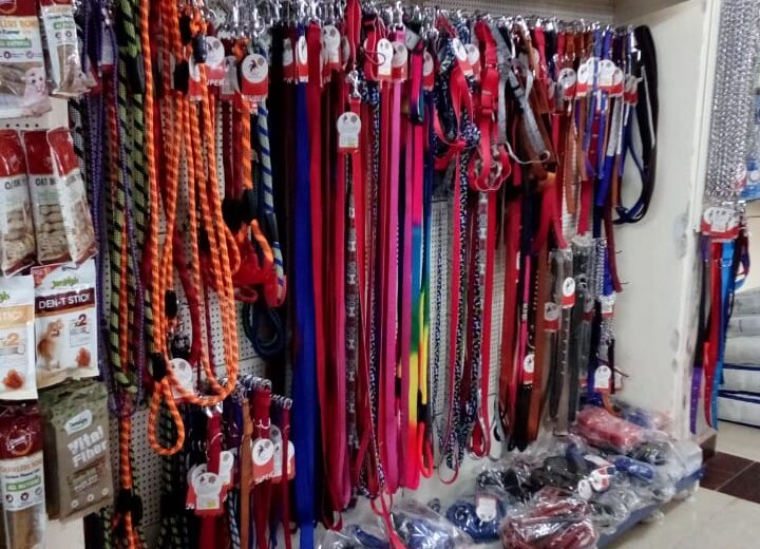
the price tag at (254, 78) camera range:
2.09 metres.
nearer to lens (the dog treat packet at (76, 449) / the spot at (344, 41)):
The dog treat packet at (76, 449).
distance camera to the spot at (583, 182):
2.95 metres.
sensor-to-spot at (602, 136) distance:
2.88 metres.
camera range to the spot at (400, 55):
2.29 metres.
